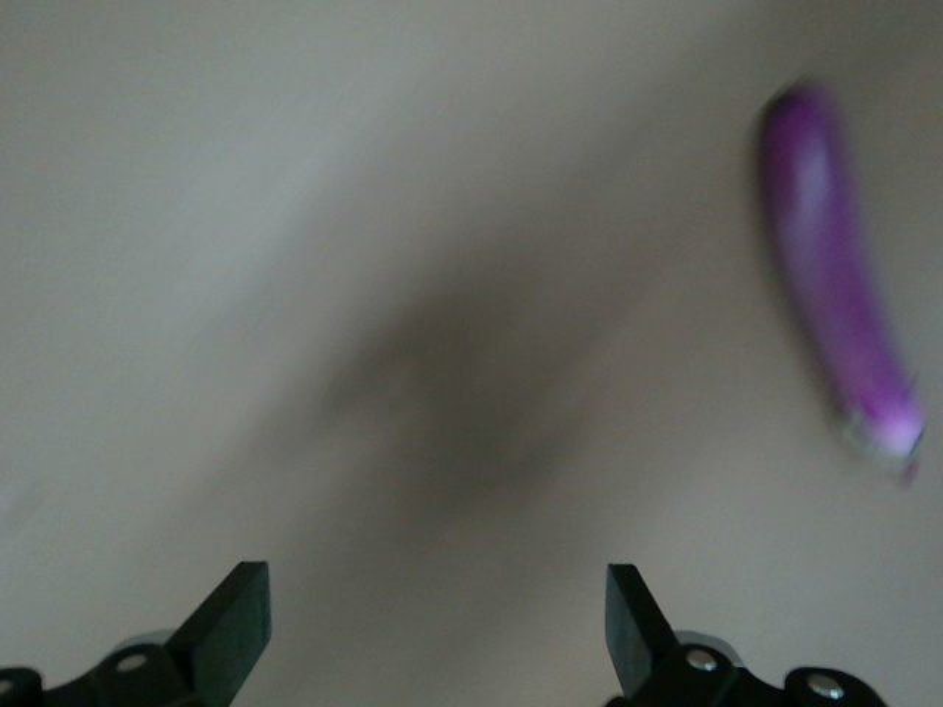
In the camera on the hand, the eggplant is how much up or down from the gripper center line? No need to be exact.
73 millimeters up
The eggplant is on the left or the right of the end effector?
right
how far forward along the gripper's pointing direction is the eggplant relative to the finger tips
No need to be exact.
approximately 137 millimeters
